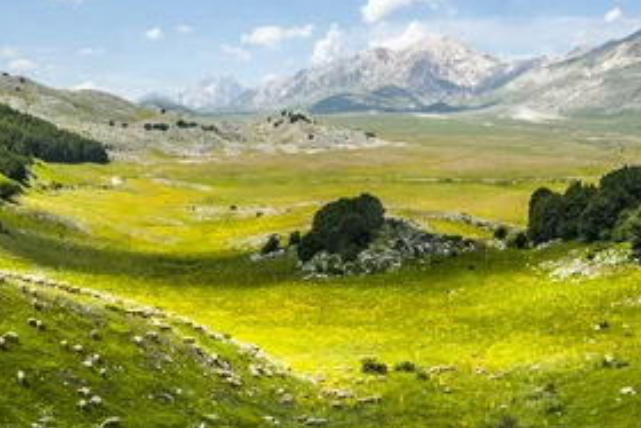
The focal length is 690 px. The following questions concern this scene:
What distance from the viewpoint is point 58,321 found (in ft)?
114

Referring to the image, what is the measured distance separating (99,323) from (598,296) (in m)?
47.0

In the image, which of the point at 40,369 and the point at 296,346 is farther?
the point at 296,346

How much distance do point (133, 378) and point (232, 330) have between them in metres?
31.2

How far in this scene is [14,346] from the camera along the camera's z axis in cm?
2969

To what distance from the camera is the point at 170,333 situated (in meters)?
41.9

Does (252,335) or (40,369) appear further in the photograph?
(252,335)

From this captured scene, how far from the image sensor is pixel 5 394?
25698 millimetres

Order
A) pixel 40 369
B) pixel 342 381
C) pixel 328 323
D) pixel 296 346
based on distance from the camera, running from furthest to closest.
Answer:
pixel 328 323
pixel 296 346
pixel 342 381
pixel 40 369

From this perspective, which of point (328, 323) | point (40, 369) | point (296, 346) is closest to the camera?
point (40, 369)

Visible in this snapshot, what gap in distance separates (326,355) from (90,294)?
60.2 ft

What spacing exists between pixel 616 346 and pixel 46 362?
3829cm

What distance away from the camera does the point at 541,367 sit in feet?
154

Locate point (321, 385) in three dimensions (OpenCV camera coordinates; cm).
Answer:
(2, 1063, 4254)

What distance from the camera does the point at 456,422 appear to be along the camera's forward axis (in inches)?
1458

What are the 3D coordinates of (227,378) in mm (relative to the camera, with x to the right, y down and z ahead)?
(-5225, 9238, 38364)

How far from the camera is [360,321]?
68028 mm

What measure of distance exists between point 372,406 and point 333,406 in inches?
91.7

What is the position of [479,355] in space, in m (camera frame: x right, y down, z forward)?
(11.96, 10.77, 52.43)

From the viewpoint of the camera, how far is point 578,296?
66676 mm

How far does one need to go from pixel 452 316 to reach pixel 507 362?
17390 millimetres

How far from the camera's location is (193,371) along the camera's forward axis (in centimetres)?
3660
